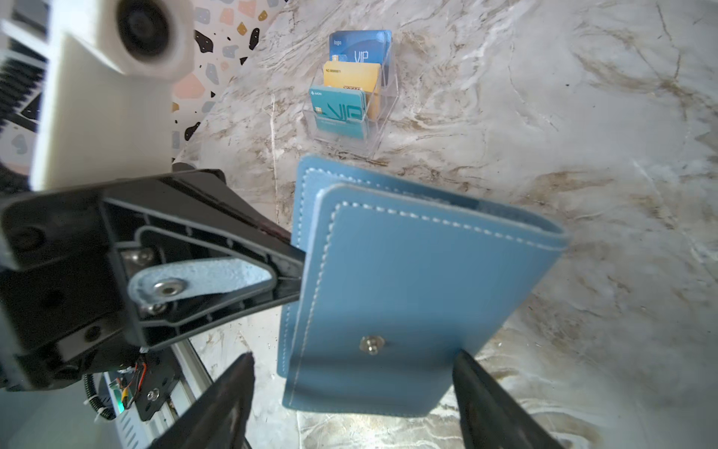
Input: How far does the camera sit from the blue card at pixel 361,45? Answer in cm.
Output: About 31.5 cm
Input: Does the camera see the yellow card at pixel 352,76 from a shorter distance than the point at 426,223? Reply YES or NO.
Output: NO
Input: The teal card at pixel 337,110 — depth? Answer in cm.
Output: About 33.3 cm
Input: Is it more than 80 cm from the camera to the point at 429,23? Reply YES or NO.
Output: NO
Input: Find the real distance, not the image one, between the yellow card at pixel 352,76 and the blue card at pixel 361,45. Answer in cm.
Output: About 3.8 cm
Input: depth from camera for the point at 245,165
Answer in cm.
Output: About 42.8 cm
